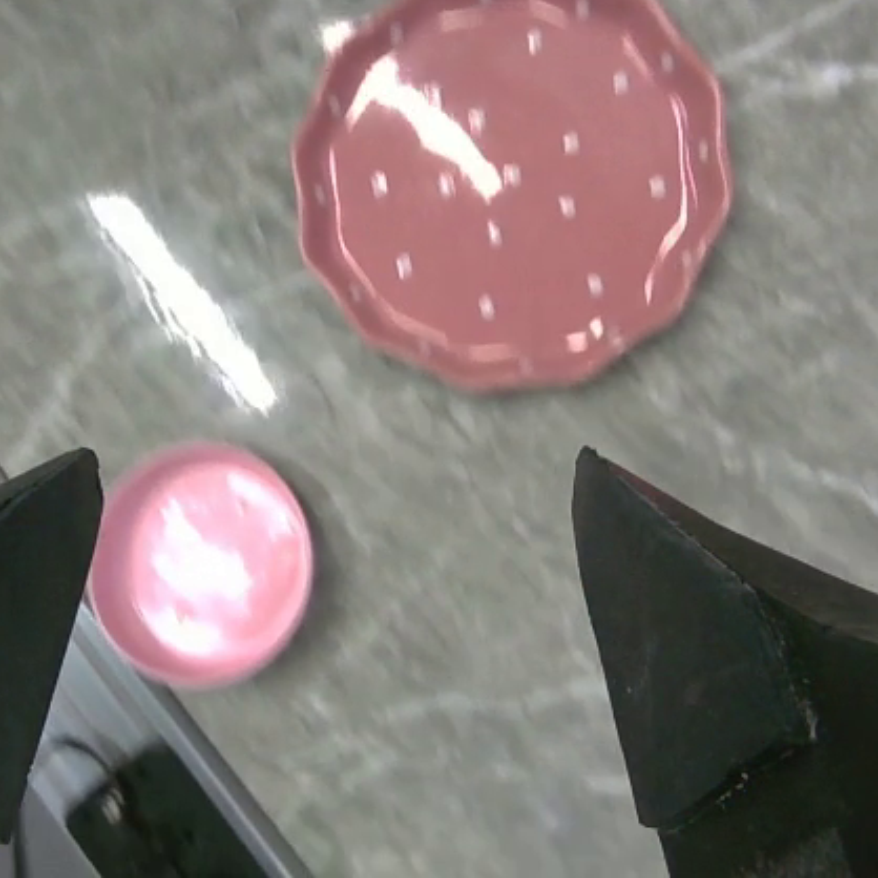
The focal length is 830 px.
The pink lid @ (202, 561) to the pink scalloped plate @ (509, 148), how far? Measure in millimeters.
Approx. 250mm.
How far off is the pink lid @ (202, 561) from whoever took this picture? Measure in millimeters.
Approx. 413mm.
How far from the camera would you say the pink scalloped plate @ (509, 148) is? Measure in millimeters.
Approx. 386mm.
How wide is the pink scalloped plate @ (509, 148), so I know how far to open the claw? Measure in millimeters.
Approx. 191mm.
